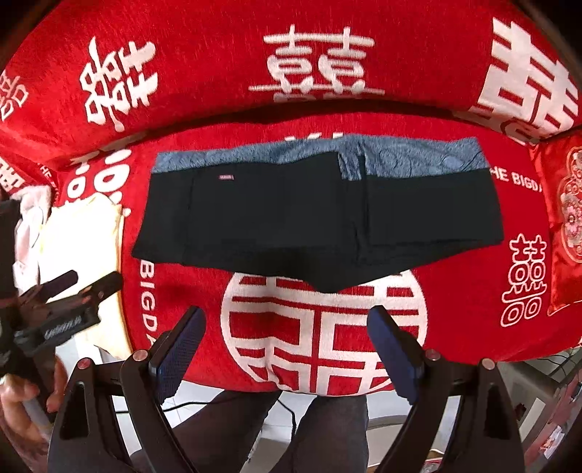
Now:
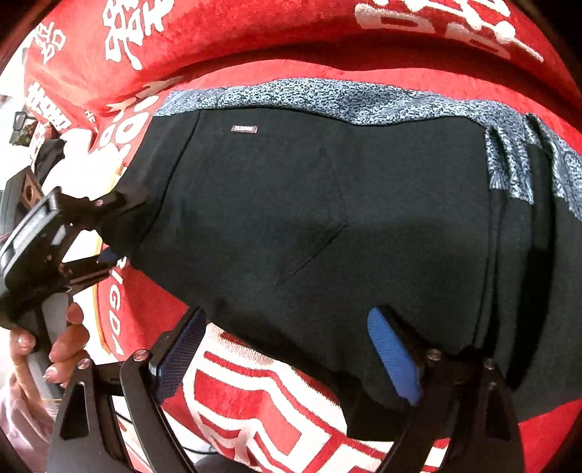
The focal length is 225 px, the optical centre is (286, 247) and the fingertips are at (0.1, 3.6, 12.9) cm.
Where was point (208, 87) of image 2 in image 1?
[189, 150]
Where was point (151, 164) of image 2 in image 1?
[169, 206]
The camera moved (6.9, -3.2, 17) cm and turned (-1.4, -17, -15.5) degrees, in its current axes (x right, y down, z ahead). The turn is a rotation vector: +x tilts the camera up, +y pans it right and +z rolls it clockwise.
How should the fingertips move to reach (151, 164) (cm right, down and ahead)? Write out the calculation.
In image 1: (169, 206)
Lens distortion: too large to triangulate
Depth by eye: about 17.8 cm
Right of the camera: about -13.1 cm
Down from the camera: about -8.1 cm
Offset = (right, down, depth) - fingertips = (-13.1, -8.1, 17.8) - (0.1, 3.6, 12.9) = (-13.2, -11.7, 4.9) cm
If I closed now, would that point be between the fingertips? no
